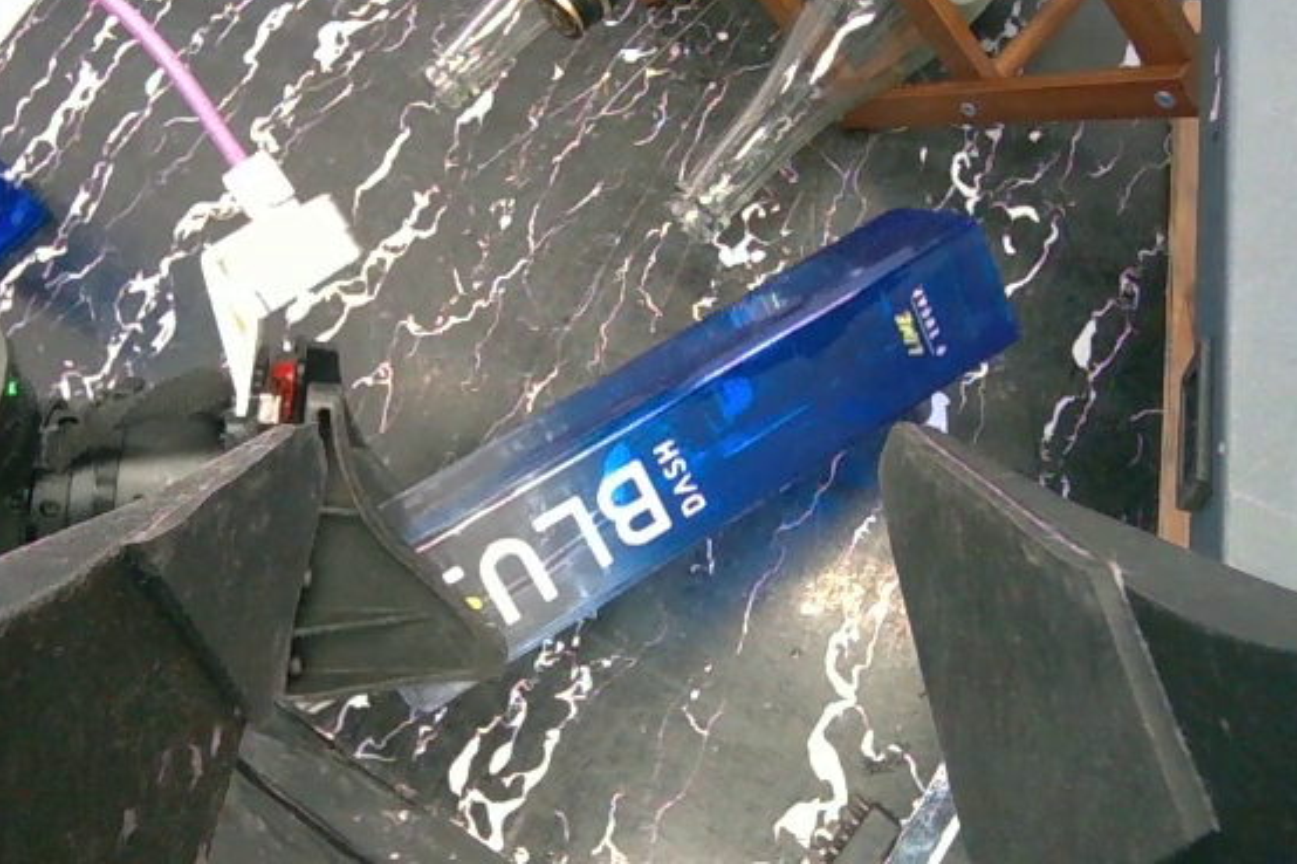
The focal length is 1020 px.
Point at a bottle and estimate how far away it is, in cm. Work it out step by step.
Location: (572, 506)
Edge pixels: (447, 581), (993, 264)
Span in the image = sqrt((993 - 447)^2 + (581 - 264)^2) = 631 px
Actual span ≈ 24.0 cm
Depth = focal length * actual span / span in the image = 1020 * 24.0 / 631 = 38.8 cm
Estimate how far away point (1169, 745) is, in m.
0.074
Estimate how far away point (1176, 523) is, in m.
0.214
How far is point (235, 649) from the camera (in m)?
0.116
